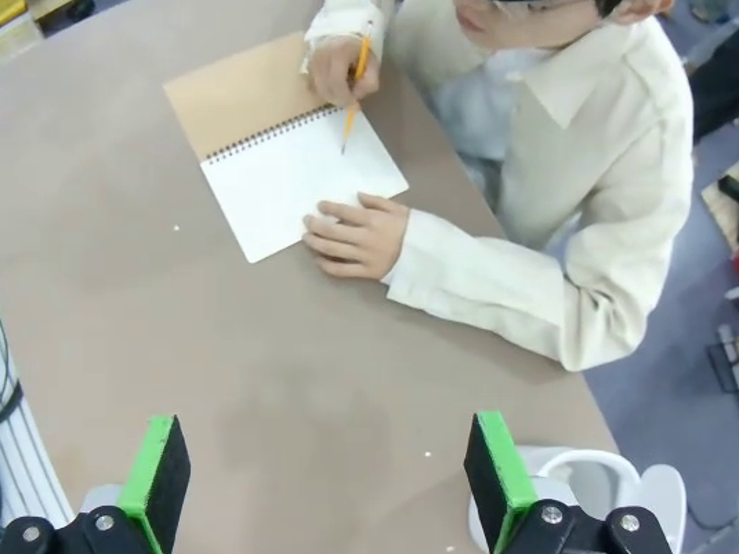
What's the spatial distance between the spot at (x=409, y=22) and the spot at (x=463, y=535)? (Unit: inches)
The distance separating the spot at (x=409, y=22) and the spot at (x=463, y=535) is roughly 25.6 inches.

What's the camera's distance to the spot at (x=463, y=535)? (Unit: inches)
The estimated depth of the spot at (x=463, y=535) from the camera is 19.3 inches.

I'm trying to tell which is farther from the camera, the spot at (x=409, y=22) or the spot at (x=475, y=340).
Of the pair the spot at (x=409, y=22) and the spot at (x=475, y=340), the one farther out is the spot at (x=409, y=22).

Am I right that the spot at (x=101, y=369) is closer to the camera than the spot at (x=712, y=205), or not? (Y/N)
Y

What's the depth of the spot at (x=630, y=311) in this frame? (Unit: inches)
Measured from the camera, the spot at (x=630, y=311) is 19.7 inches away.

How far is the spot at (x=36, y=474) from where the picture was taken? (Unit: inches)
The spot at (x=36, y=474) sits 21.9 inches from the camera.

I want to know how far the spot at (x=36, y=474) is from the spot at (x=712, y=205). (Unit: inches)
The real-world distance between the spot at (x=36, y=474) and the spot at (x=712, y=205) is approximately 93.9 inches.

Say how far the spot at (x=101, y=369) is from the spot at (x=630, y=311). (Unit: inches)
A string stretched from the spot at (x=101, y=369) to the spot at (x=630, y=311) would measure 22.9 inches.

